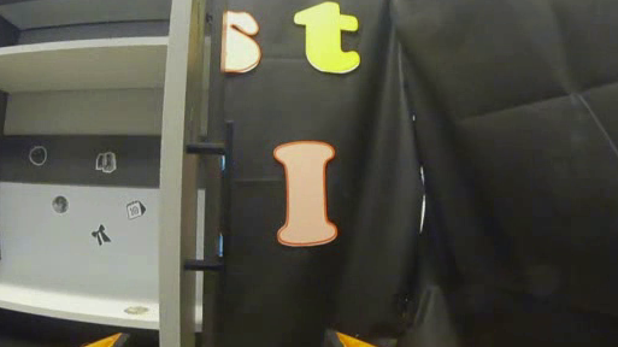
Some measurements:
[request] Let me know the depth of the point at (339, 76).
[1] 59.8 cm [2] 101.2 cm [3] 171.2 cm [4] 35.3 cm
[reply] [2] 101.2 cm
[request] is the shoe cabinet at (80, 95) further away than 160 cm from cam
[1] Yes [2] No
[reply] [2] No
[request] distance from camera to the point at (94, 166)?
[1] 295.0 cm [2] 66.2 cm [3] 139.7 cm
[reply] [2] 66.2 cm
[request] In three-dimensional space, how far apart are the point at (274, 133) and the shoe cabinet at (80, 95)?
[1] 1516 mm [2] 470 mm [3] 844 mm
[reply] [2] 470 mm
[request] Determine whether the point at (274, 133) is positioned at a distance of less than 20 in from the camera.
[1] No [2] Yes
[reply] [1] No
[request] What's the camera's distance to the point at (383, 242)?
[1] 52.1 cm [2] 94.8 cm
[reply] [2] 94.8 cm
